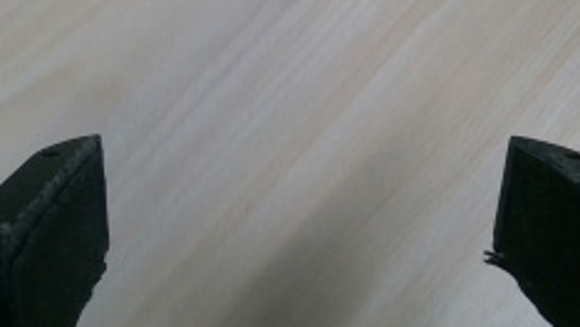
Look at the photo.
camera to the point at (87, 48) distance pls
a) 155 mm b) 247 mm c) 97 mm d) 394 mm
a
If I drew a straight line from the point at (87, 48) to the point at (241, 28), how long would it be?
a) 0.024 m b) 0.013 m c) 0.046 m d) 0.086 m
c
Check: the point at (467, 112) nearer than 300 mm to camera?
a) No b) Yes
b
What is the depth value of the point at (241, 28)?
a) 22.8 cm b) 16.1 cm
b
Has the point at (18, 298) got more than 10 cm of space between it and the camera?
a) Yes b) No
b
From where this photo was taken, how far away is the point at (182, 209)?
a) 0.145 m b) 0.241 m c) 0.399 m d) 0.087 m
a
